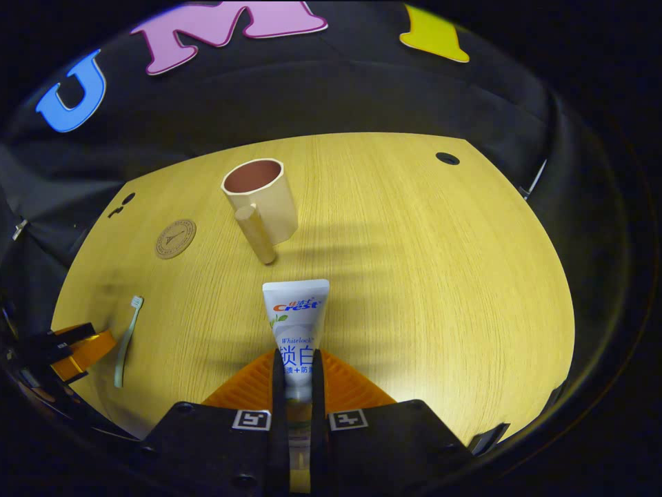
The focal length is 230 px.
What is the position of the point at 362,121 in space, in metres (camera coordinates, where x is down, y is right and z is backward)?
(-0.343, 0.088, -0.449)

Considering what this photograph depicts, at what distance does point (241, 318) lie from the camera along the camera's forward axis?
0.231 metres

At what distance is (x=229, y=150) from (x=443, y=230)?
1.802ft

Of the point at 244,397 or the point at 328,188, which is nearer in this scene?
the point at 244,397

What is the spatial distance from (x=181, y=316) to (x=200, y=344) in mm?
57

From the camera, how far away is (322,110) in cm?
41.3

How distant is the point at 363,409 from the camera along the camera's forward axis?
65 millimetres

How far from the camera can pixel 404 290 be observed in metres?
0.242

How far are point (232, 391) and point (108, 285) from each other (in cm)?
42.7

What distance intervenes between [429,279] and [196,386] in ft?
1.030

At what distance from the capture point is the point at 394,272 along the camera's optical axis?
0.843 feet

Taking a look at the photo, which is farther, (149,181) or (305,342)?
(149,181)

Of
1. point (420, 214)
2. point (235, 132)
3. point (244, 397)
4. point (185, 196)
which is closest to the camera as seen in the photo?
point (244, 397)

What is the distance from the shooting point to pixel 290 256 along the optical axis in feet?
0.920

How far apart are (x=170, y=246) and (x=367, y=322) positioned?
338 millimetres

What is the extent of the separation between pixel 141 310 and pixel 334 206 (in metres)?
0.354

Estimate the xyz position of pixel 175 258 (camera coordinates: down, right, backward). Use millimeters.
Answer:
(17, -247, -292)

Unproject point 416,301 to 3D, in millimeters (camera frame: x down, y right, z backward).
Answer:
(67, 98, -232)

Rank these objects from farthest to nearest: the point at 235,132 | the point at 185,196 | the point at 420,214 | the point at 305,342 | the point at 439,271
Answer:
the point at 235,132 → the point at 185,196 → the point at 420,214 → the point at 439,271 → the point at 305,342

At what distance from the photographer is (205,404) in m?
0.057

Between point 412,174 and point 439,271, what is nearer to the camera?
point 439,271

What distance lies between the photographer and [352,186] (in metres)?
0.358

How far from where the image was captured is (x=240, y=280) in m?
0.263
